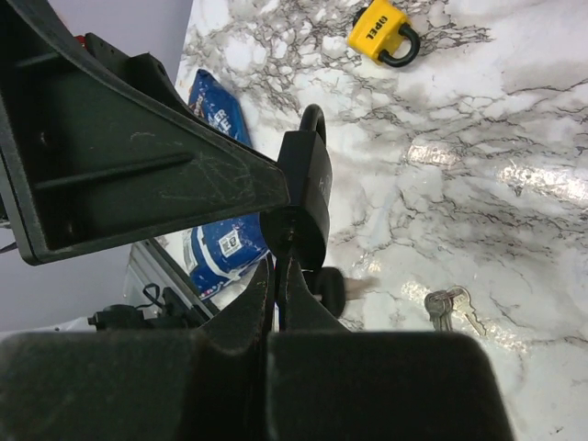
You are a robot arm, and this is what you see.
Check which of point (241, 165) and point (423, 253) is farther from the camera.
Point (423, 253).
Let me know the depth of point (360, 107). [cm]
Roughly 35.5 centimeters.
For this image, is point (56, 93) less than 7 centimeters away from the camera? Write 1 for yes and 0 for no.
0
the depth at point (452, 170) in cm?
Roughly 28.6 centimeters.
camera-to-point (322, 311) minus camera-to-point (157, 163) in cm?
Roughly -2.9 centimeters.
